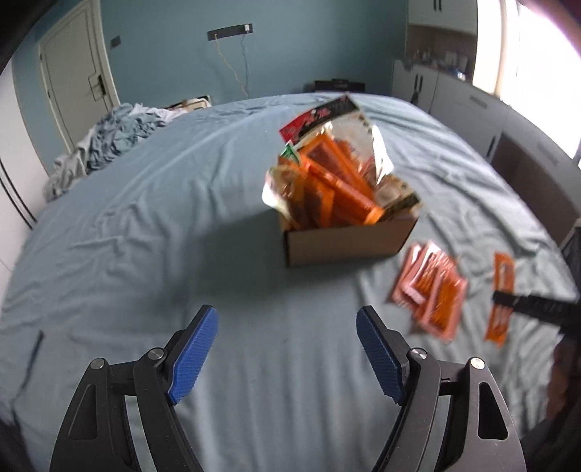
- the point at column 275, row 349 range from camera: 23.4cm.
- distance camera to the point at column 241, row 73: 133.8cm.
- the point at column 189, row 159 vs the point at column 302, row 338 nearer: The point at column 302, row 338.
- viewer distance to the point at column 311, row 163: 24.5cm.
